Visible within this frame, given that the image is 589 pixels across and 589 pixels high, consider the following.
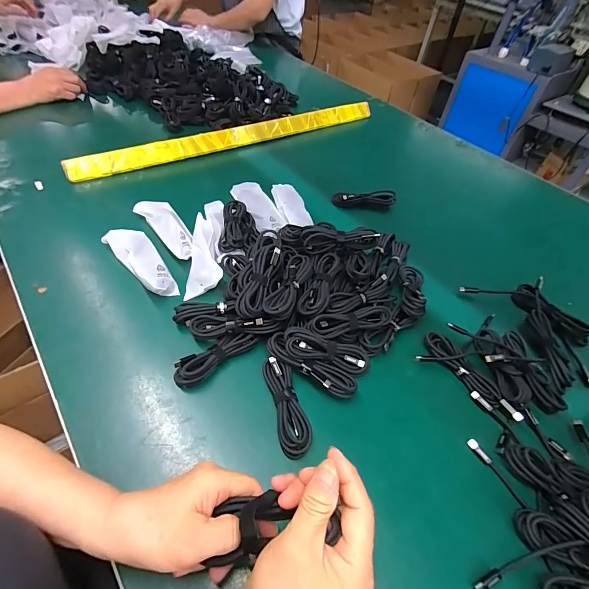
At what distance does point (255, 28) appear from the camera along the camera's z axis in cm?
130.1

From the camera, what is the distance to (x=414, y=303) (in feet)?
1.47

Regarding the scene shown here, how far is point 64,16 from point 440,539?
1568mm

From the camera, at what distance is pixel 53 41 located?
0.96 m

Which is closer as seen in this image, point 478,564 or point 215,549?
point 215,549

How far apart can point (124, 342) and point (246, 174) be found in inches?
17.55

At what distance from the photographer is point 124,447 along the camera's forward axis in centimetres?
34.4

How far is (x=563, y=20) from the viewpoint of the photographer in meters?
1.84

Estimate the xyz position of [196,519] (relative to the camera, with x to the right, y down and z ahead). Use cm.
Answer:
(-6.8, 15.6, 23.3)

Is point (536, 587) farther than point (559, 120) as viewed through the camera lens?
No

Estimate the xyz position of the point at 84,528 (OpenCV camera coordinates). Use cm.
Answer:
(-14.7, 16.4, 23.7)

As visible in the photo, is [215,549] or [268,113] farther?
[268,113]

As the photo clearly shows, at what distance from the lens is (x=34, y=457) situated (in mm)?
278

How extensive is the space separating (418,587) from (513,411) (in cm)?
21.0

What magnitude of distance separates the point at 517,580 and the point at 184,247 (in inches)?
21.17

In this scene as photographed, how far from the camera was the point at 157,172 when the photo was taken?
70.4 cm

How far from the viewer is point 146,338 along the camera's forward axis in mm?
451

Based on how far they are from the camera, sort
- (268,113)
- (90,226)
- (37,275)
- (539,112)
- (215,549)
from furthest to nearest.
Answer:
(539,112)
(268,113)
(90,226)
(37,275)
(215,549)

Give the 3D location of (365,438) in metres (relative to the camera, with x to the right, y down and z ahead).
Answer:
(0.079, 0.161, 0.376)

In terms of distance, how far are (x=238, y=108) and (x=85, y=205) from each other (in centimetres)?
42.5

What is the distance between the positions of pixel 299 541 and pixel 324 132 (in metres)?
0.89

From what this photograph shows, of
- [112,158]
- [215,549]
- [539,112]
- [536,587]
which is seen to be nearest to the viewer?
[215,549]

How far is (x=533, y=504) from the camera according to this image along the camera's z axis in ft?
1.11
